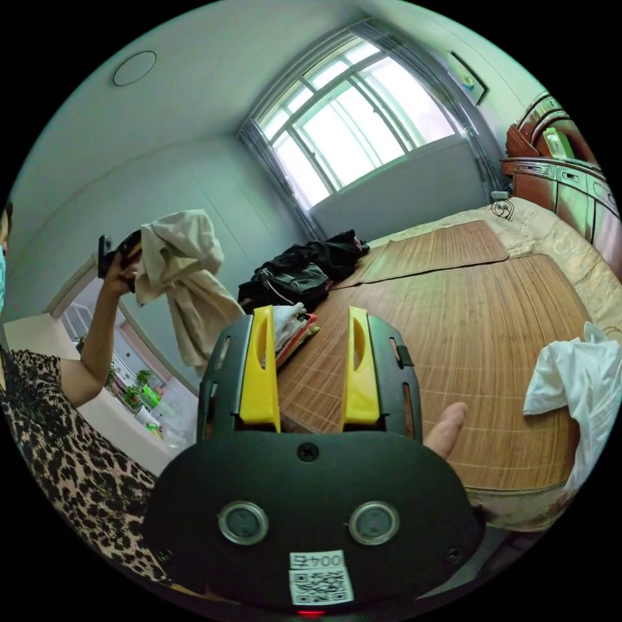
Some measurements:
In this image, which is closer: the spot at (424, 378) or the spot at (369, 174)? -> The spot at (424, 378)
In this image, which is closer: the spot at (218, 223) or the spot at (280, 250)? -> The spot at (218, 223)
In this image, which is closer: the spot at (465, 389) or the spot at (398, 248)? -> The spot at (465, 389)
